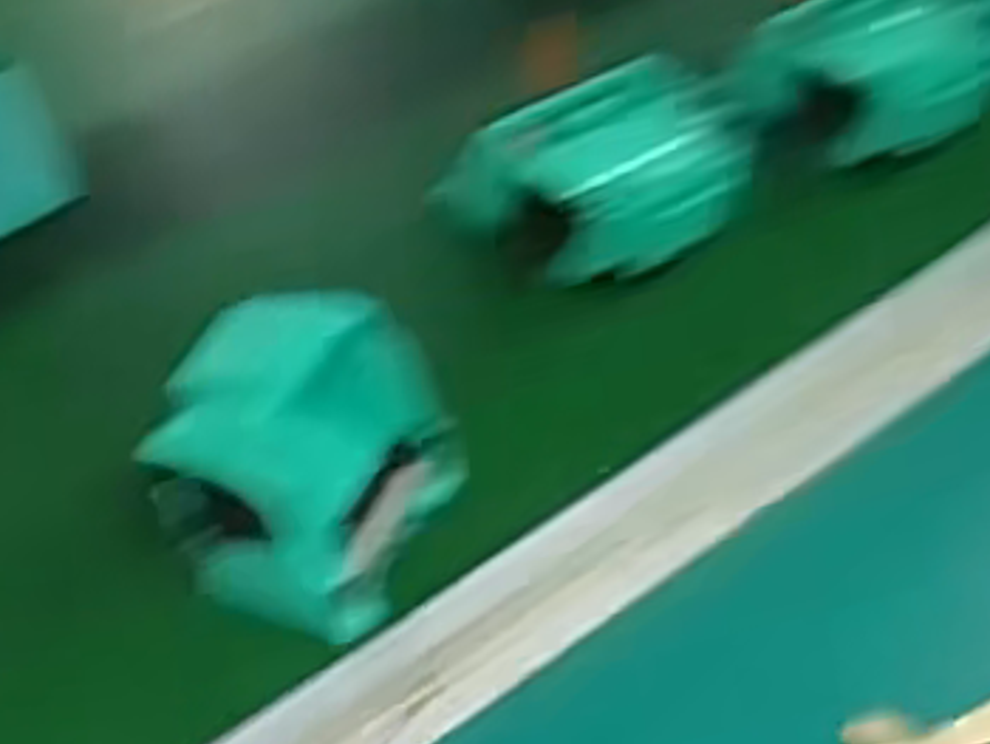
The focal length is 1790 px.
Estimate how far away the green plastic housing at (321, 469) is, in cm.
51.1
